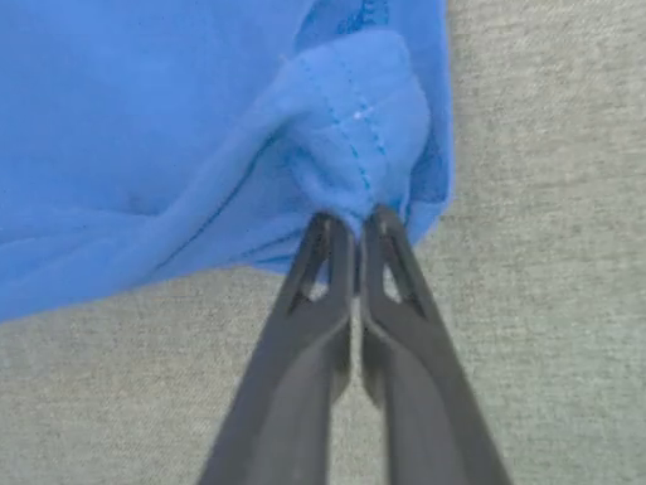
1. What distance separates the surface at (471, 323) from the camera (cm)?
13.5
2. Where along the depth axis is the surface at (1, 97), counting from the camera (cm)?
16.9
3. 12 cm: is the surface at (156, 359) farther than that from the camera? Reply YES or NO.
YES.
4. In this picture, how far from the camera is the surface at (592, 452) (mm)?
131
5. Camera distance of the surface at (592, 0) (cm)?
11.7
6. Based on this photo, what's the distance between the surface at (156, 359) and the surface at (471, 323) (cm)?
8.3
